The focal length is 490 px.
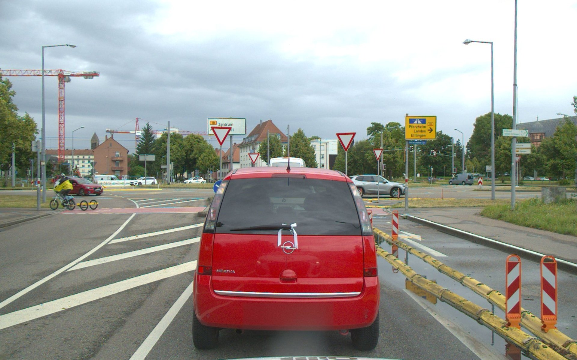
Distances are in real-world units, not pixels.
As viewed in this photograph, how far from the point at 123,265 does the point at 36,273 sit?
139 centimetres

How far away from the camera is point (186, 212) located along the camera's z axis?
22021 mm

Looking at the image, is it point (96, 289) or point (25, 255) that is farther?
point (25, 255)

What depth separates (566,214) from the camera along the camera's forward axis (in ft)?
52.9

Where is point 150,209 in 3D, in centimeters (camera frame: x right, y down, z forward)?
(-744, 159, 2524)

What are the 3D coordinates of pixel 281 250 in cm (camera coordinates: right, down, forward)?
(-9, 56, 390)

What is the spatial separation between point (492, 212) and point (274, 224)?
16261 millimetres

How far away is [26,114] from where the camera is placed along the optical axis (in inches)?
1296

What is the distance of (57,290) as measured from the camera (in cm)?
683

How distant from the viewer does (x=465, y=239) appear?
13.0 m

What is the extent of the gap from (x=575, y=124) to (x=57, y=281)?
942 inches

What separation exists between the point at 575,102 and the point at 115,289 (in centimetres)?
2380

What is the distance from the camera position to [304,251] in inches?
154

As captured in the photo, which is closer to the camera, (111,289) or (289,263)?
(289,263)

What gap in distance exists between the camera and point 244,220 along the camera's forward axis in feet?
12.8

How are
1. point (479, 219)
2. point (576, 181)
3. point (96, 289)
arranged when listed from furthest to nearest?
1. point (576, 181)
2. point (479, 219)
3. point (96, 289)

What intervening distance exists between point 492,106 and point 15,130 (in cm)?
3202

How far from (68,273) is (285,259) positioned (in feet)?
18.9

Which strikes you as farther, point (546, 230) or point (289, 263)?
point (546, 230)

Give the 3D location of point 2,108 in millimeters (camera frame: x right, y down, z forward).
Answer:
(-19335, -4337, 32228)

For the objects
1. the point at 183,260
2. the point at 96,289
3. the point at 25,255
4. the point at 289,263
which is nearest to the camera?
the point at 289,263

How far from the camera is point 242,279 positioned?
3.91 meters

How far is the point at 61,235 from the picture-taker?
46.3 feet
